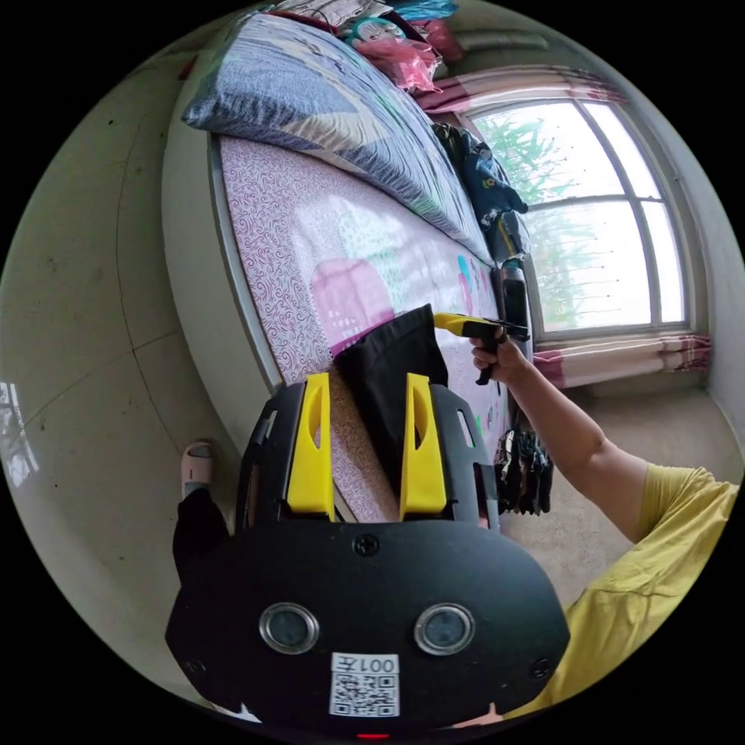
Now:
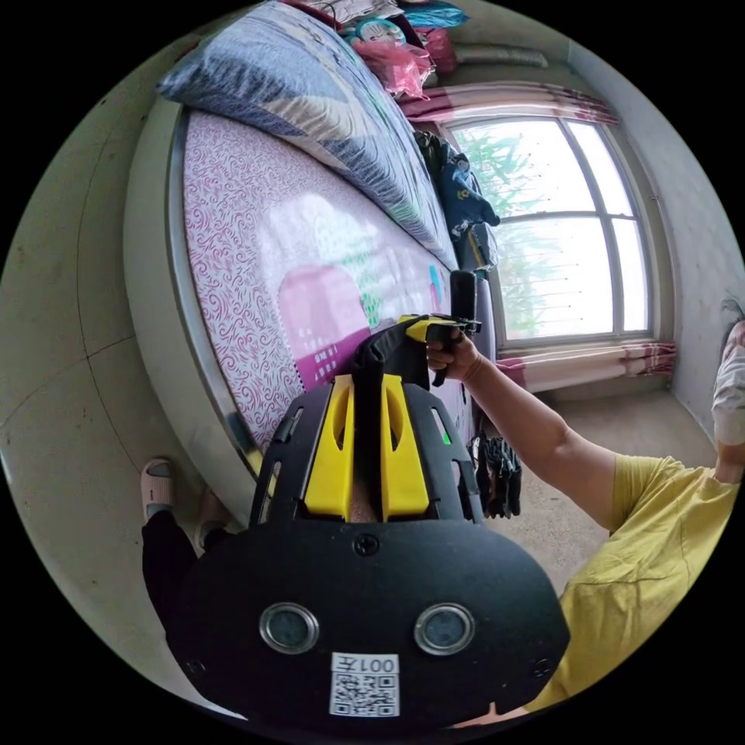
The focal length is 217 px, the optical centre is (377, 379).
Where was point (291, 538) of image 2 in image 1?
on the gripper
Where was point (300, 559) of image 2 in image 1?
on the gripper
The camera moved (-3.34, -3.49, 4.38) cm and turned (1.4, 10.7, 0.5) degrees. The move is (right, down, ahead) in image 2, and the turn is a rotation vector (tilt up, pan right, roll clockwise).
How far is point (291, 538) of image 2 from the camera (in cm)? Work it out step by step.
Same point in image 1: it moves with the camera, so can't triangulate
Depth by eye ≈ 4.6 cm
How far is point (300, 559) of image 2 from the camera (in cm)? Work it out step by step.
Same point in image 1: it moves with the camera, so can't triangulate
Depth by eye ≈ 4.1 cm
